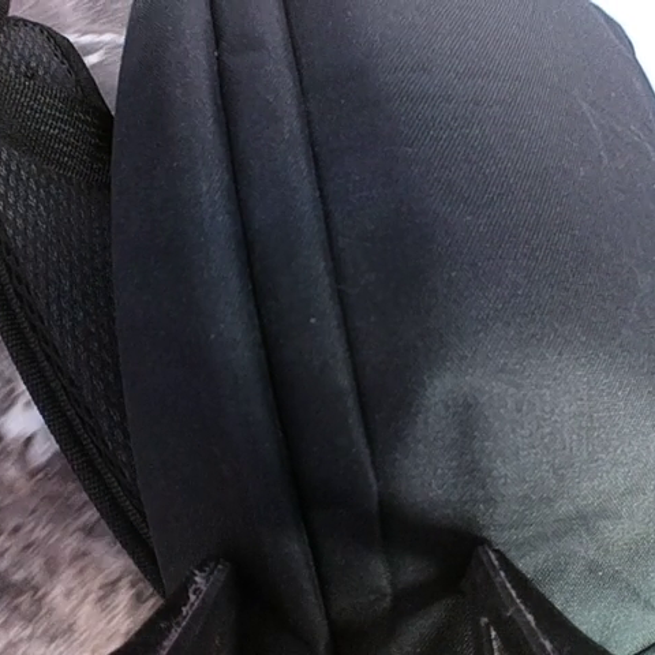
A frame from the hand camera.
Question: how far in front of the tool tip is the black twill student bag near column 309, row 279, along the approach
Answer: 4.5 cm

Question: Is the black twill student bag near column 309, row 279 to the gripper's left or to its right?
Answer: Left

Question: What's the vertical misalignment between the gripper heading and the black twill student bag near column 309, row 279, seen in the wrist cam?
Answer: Up: 5.2 cm

